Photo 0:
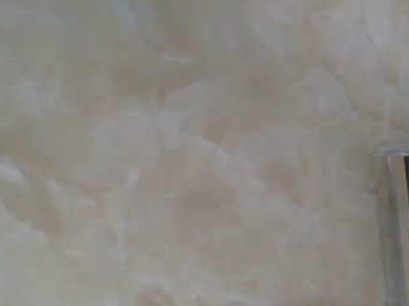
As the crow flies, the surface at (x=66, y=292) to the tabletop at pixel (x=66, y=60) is 9 cm.
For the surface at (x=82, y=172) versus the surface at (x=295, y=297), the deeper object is the surface at (x=295, y=297).
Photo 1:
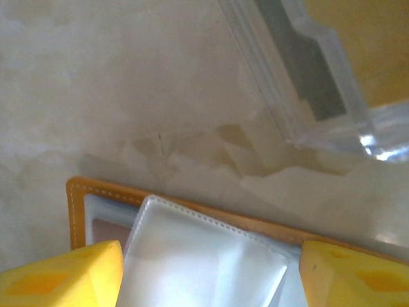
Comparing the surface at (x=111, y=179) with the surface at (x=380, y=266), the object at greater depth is the surface at (x=111, y=179).
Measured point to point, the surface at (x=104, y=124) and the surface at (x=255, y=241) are 8 cm apart.
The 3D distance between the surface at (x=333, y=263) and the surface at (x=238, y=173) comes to 4 cm.
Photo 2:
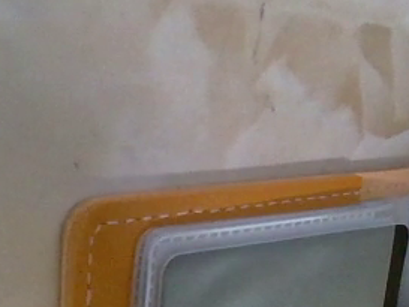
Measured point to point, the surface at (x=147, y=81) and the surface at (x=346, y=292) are 6 cm apart.
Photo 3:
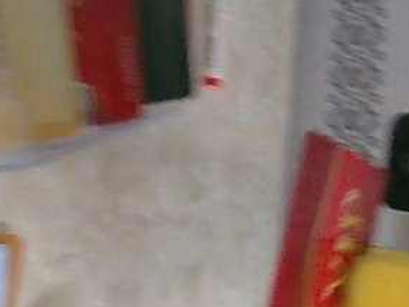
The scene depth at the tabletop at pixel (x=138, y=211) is 37 cm.
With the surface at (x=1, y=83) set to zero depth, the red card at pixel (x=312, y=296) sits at -6 cm.
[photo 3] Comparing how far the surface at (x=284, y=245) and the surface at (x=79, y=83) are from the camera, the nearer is the surface at (x=284, y=245).
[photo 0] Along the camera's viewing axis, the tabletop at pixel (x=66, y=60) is 20 cm out.
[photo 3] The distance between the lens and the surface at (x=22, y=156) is 21 cm.
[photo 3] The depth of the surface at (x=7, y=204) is 25 cm.
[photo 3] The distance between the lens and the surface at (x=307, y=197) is 14 cm.
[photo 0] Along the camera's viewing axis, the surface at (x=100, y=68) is 20 cm out.
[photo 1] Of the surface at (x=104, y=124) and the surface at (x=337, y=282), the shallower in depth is the surface at (x=337, y=282).
